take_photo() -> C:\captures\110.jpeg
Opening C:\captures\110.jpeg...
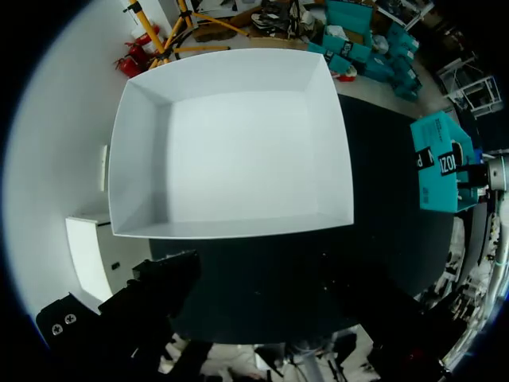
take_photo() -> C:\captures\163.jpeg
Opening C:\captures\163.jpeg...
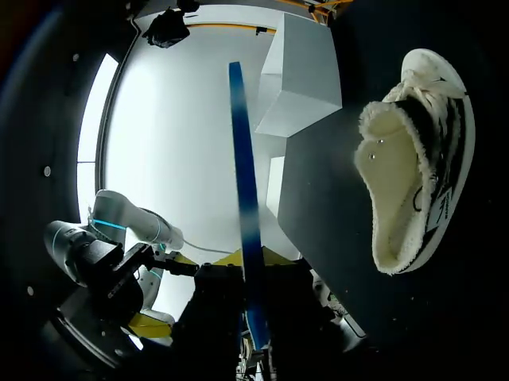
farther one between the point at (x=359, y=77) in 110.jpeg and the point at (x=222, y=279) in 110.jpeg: point at (x=359, y=77) in 110.jpeg
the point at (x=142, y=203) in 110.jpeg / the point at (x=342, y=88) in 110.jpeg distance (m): 1.56
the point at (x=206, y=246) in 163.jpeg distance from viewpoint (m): 1.57
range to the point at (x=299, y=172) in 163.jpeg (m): 0.53
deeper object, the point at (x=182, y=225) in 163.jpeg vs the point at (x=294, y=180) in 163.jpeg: point at (x=182, y=225) in 163.jpeg
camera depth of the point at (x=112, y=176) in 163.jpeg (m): 1.35
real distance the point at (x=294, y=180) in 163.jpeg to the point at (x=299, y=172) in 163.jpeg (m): 0.04
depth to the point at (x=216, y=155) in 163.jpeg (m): 1.44
